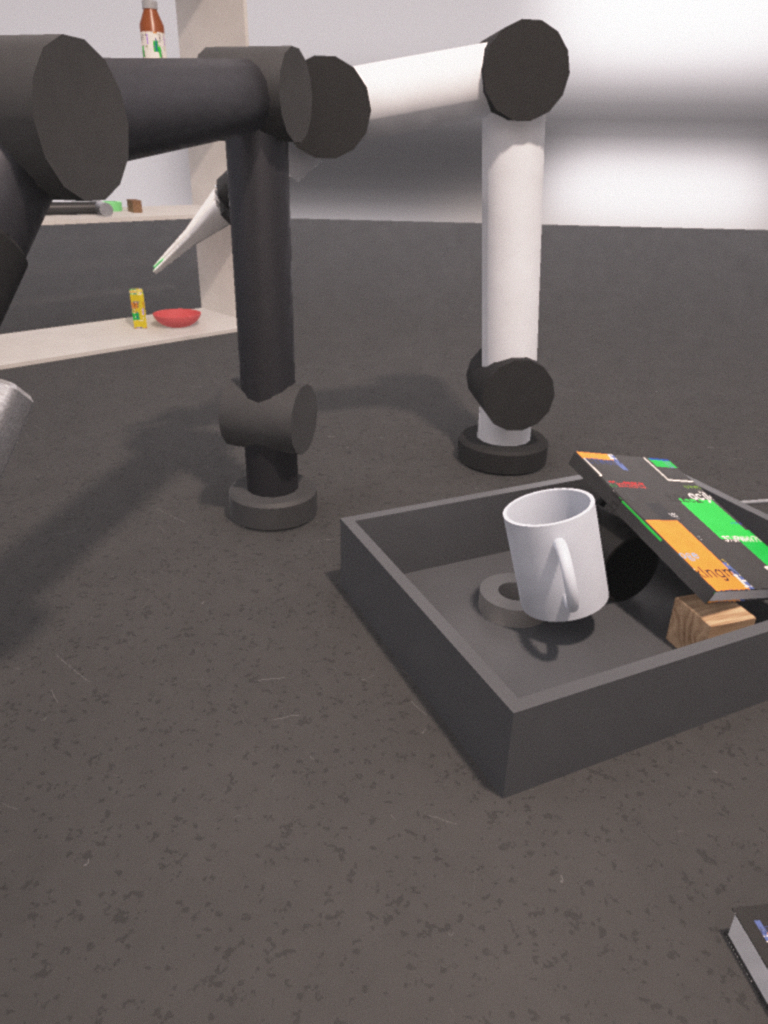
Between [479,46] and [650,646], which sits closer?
[650,646]

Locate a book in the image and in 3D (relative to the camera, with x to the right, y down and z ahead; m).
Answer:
[681, 525], at (0.274, 0.012, 0.679)

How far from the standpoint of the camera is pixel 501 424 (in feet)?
3.212

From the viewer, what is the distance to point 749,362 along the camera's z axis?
1.600 metres

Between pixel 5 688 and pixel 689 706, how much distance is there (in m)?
0.536

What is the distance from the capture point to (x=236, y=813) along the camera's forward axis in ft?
1.594

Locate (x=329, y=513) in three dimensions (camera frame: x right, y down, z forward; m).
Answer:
(-0.066, 0.002, 0.891)

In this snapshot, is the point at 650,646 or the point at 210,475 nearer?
the point at 650,646

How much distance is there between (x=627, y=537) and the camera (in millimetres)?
689

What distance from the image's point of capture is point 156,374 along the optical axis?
1420 millimetres

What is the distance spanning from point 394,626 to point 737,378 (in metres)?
1.162

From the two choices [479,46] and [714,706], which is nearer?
[714,706]

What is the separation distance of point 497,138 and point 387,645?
1.962 ft

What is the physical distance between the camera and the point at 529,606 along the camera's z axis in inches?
25.64

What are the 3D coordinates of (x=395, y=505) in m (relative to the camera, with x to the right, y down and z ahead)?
(0.014, -0.008, 0.915)

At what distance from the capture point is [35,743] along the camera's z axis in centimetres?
53.9

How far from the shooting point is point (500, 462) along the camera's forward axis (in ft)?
3.262

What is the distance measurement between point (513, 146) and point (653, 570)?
0.507 meters
